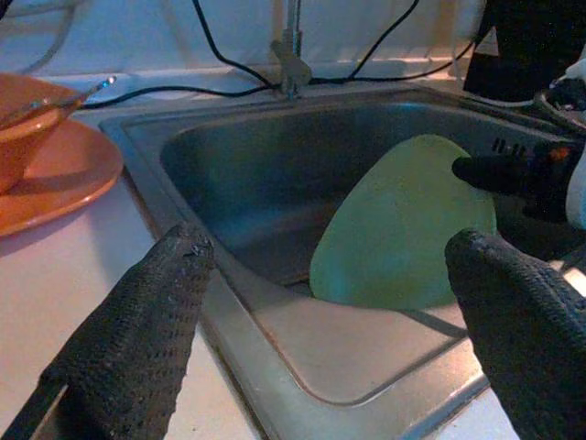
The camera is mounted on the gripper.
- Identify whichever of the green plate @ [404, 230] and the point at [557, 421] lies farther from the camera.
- The green plate @ [404, 230].
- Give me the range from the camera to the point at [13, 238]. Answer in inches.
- Approximately 8.9in.
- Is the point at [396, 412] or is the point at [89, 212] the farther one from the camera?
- The point at [89, 212].
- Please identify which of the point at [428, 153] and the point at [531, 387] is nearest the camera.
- The point at [531, 387].
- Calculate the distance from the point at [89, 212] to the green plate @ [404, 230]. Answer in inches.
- Approximately 10.5in.
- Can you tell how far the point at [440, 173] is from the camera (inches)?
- Approximately 13.4in.
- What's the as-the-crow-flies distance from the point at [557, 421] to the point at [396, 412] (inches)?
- Approximately 3.8in.
